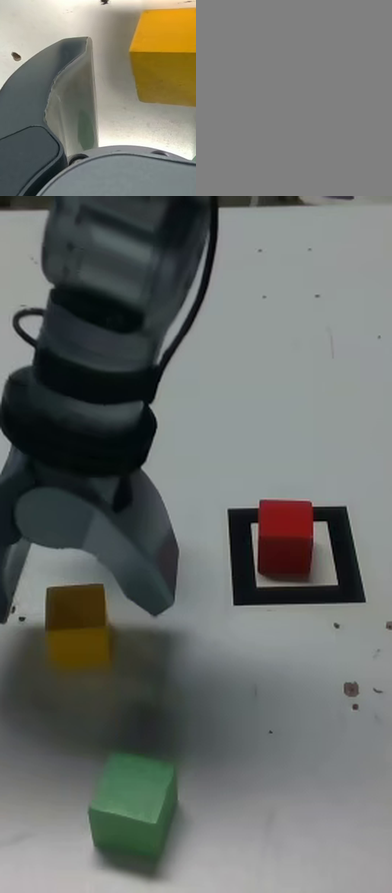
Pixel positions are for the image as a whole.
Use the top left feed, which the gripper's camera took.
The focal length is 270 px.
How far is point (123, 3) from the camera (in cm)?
16.7
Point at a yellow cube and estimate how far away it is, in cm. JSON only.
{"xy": [172, 57], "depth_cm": 13.3}
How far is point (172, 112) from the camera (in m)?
0.221
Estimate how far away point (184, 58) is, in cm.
13.1
